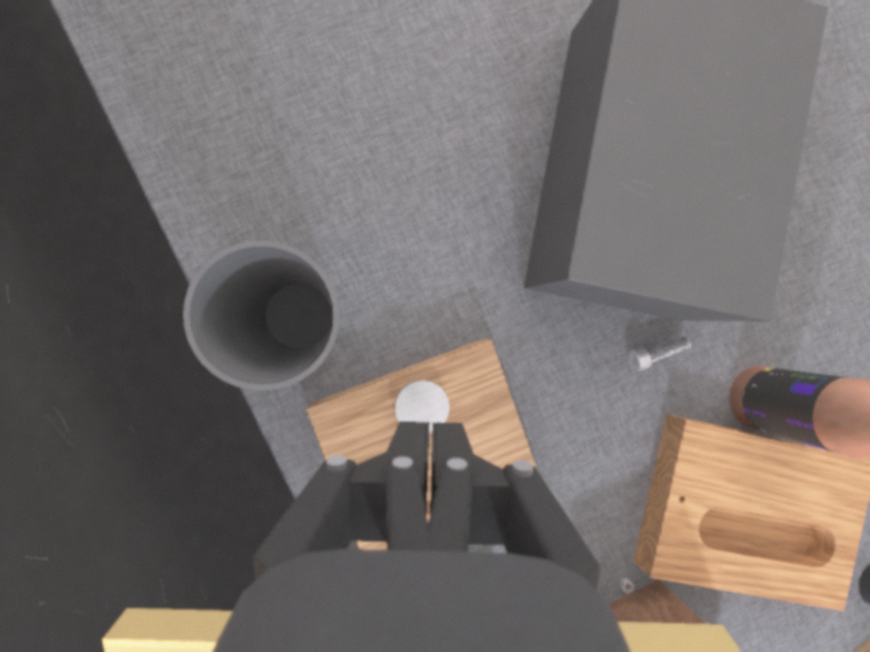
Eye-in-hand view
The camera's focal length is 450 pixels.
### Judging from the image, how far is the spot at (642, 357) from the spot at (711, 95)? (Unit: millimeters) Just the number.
194

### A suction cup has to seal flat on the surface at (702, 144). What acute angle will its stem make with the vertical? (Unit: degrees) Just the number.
0

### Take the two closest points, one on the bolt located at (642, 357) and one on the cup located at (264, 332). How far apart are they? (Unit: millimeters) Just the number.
245

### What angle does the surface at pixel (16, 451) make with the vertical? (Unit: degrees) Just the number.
0

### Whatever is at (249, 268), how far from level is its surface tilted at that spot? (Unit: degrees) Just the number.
84

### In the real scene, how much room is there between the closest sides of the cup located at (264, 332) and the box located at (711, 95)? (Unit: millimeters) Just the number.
145

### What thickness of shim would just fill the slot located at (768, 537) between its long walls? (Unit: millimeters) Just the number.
37

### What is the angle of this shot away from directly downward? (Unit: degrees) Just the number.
7

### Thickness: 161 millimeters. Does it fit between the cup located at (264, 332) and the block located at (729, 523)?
Yes.

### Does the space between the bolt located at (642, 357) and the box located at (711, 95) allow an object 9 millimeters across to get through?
Yes.

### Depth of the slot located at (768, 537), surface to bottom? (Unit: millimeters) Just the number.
20

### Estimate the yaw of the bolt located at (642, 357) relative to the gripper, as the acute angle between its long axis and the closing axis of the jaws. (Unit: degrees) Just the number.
19

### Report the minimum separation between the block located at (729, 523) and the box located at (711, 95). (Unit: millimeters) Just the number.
83

